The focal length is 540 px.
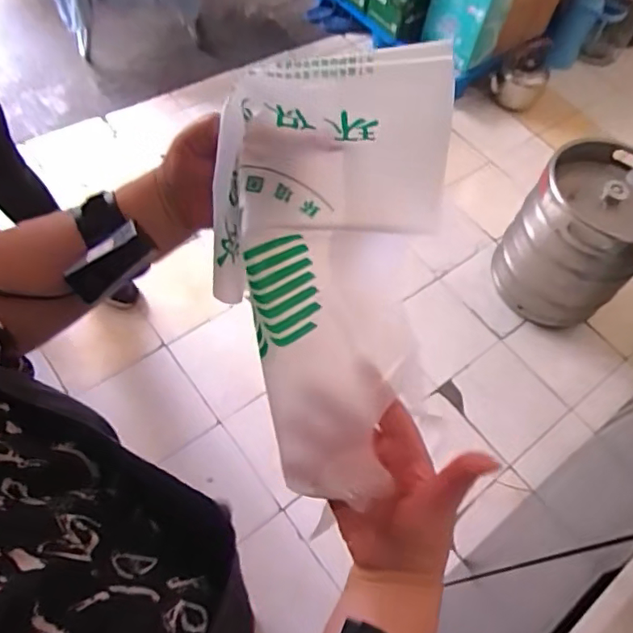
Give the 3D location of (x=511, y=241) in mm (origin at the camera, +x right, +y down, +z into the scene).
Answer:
(672, -258, 1868)

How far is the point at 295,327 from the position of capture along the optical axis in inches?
14.49

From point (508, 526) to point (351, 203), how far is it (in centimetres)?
138.1

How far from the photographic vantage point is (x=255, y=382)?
1757mm

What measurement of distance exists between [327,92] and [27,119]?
249.3 cm

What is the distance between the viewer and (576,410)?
5.851 feet

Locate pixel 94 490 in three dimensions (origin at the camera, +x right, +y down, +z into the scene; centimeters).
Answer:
(-12.7, 10.0, 31.1)

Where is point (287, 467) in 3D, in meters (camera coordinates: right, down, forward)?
(-0.020, 0.105, 0.377)

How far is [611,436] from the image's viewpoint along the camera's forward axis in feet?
5.136

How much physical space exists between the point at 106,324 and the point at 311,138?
1.560m

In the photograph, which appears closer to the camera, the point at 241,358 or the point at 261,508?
the point at 261,508

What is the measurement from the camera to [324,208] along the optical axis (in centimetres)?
36.9

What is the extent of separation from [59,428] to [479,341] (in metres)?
1.779

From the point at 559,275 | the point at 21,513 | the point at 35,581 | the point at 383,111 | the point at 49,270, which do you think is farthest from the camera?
the point at 559,275

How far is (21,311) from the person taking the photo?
1.441 feet

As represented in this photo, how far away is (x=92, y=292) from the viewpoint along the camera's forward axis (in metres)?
0.421

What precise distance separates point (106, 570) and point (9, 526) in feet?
0.168

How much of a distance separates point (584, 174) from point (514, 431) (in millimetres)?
845

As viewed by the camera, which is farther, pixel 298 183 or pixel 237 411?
pixel 237 411

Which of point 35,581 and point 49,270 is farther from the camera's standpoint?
point 49,270

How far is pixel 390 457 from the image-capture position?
1.344 ft

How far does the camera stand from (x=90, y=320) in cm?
177.5

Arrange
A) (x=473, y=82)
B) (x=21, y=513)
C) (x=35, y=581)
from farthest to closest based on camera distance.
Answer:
(x=473, y=82) > (x=21, y=513) > (x=35, y=581)
